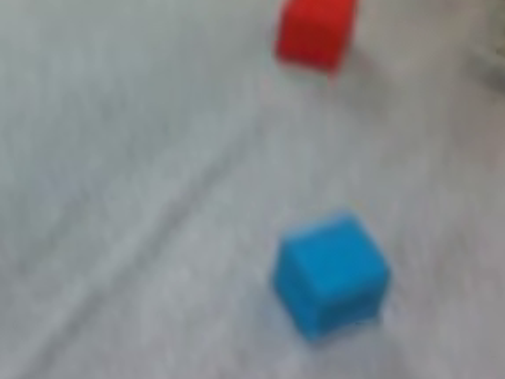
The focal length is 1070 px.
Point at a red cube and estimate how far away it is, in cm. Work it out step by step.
Location: (317, 23)
Endpoints: (281, 16), (352, 30)
Span in the image = sqrt((352 - 281)^2 + (30 - 16)^2) = 72 px
True span ≈ 4.3 cm
Distance = focal length * true span / span in the image = 1070 * 4.3 / 72 = 63.9 cm
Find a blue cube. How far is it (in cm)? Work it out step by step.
Location: (333, 274)
Endpoints: (278, 295), (382, 256)
Span in the image = sqrt((382 - 278)^2 + (295 - 256)^2) = 111 px
True span ≈ 5.6 cm
Distance = focal length * true span / span in the image = 1070 * 5.6 / 111 = 54.0 cm
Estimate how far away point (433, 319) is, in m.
0.536
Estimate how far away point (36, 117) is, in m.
0.628
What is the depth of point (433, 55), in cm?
68.1
